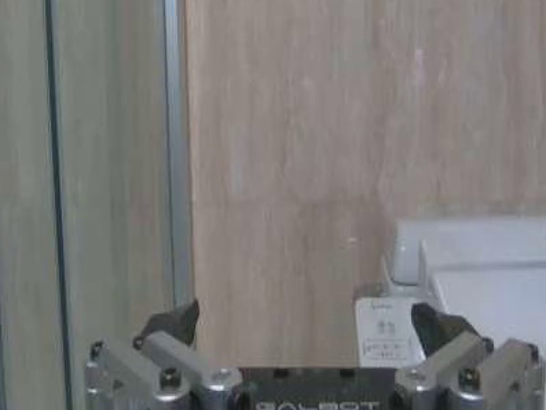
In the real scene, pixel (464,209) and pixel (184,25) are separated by 559 mm, point to point.
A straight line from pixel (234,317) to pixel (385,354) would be 391 mm long.
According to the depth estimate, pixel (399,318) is 563 mm from the camera.
